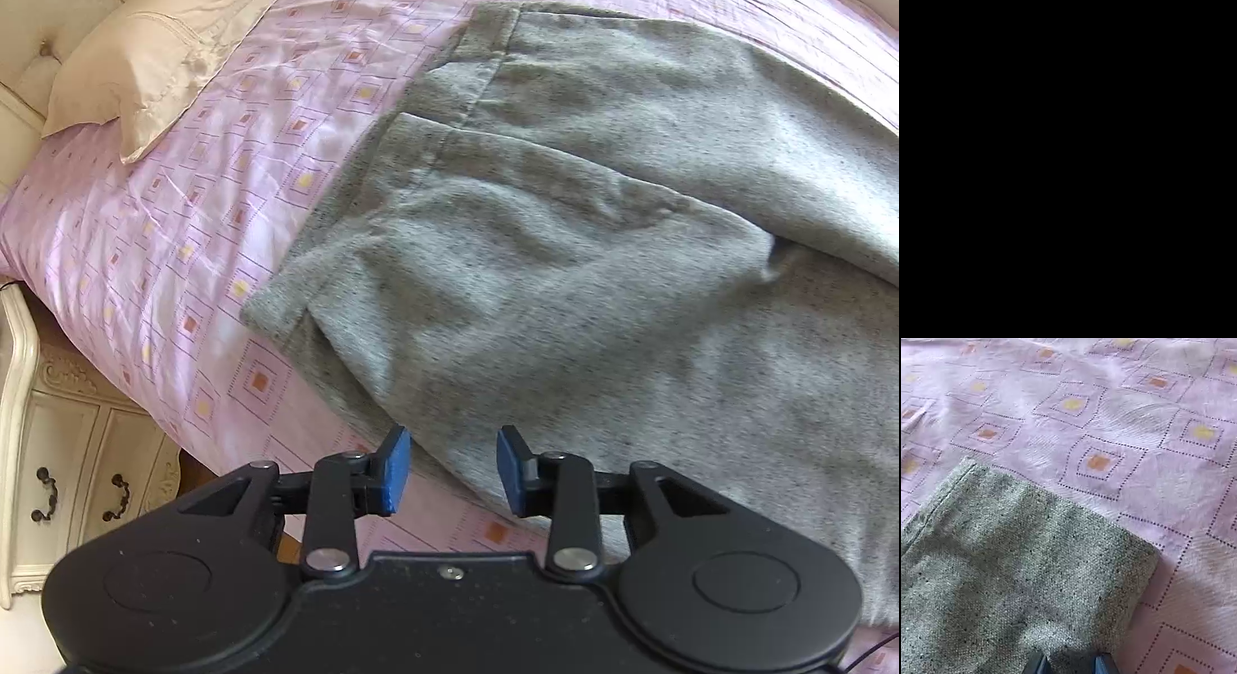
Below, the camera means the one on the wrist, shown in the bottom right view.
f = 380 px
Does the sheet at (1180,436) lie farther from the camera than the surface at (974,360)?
no
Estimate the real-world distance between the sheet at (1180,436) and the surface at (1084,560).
About 8.8 cm apart.
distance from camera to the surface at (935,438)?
It's about 25.0 cm away.
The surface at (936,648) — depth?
That's 15.4 cm.
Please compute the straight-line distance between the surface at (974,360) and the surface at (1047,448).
It's about 13.3 cm.
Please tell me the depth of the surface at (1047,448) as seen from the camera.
I'd estimate 21.6 cm.
